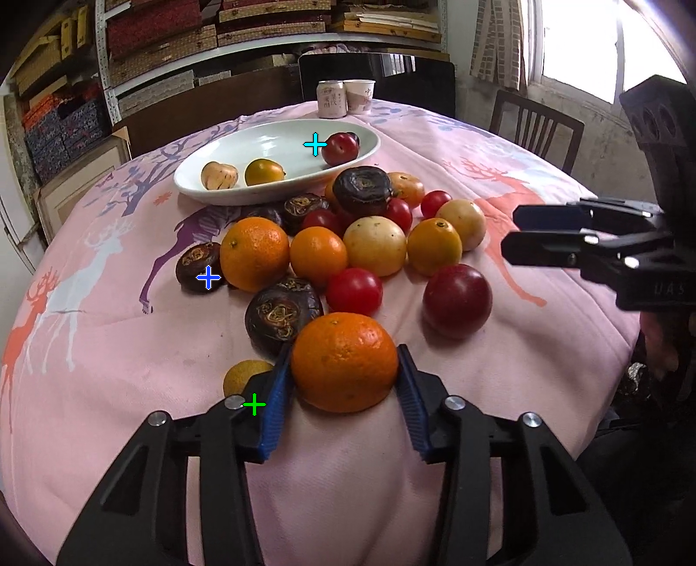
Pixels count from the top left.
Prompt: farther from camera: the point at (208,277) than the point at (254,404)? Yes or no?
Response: yes

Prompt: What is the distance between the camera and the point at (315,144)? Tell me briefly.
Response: It's about 35.1 centimeters away.

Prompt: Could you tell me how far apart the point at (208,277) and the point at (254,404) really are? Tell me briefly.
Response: 11.8 centimeters or so.

